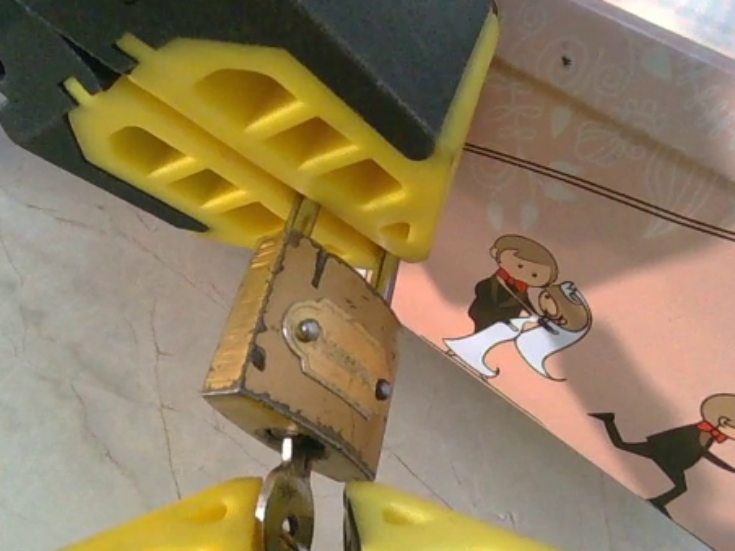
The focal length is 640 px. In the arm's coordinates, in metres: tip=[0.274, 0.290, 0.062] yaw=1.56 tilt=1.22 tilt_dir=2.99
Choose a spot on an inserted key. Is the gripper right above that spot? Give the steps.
Inserted key: pixel (287, 509)
Where the gripper would land: (306, 514)
Offset right in the image ≈ -0.007 m
Offset up in the image ≈ -0.004 m
Image right, in the arm's axes = (cos(yaw), sin(yaw)) = (cos(1.56), sin(1.56)) = (0.011, 1.000)
Image up, in the arm's axes = (-sin(yaw), cos(yaw)) = (-1.000, 0.011)
Move = offset right × image right + offset up × image up = -0.007 × (0.011, 1.000) + (-0.004) × (-1.000, 0.011) = (0.004, -0.007) m
Target = tip + move = (0.274, 0.290) + (0.004, -0.007) = (0.278, 0.283) m
Length of the move = √(0.004² + (-0.007)²) = 0.008 m
Lined up (within 0.02 m)? 0.008 < 0.02, so yes
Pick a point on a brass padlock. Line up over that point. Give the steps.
Brass padlock: pixel (304, 351)
Where the gripper would land: (306, 514)
Offset right in the image ≈ -0.007 m
Offset up in the image ≈ 0.014 m
Image right, in the arm's axes = (cos(yaw), sin(yaw)) = (cos(1.56), sin(1.56)) = (0.011, 1.000)
Image up, in the arm's axes = (-sin(yaw), cos(yaw)) = (-1.000, 0.011)
Move = offset right × image right + offset up × image up = -0.007 × (0.011, 1.000) + 0.014 × (-1.000, 0.011) = (-0.014, -0.007) m
Target = tip + move = (0.274, 0.290) + (-0.014, -0.007) = (0.260, 0.283) m
Length of the move = √((-0.014)² + (-0.007)²) = 0.016 m
Lined up already (within 0.02 m)? 0.016 < 0.02, so yes
